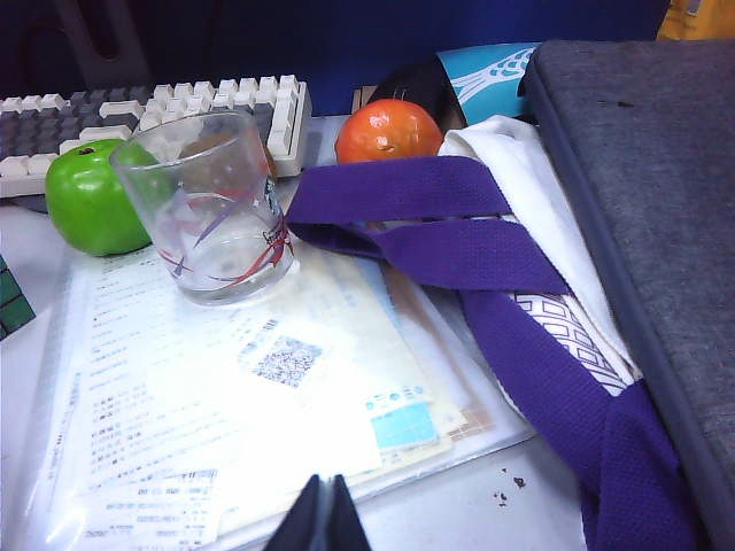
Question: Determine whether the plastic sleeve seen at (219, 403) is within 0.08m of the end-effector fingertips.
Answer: No

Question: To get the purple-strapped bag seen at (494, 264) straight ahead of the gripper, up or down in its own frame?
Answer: down

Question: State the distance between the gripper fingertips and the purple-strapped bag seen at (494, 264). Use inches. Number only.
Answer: 6.4

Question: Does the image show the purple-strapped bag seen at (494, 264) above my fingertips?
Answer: Yes

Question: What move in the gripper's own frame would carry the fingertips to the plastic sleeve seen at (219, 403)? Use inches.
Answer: left by 2.7, then down by 4.0, then forward by 4.7

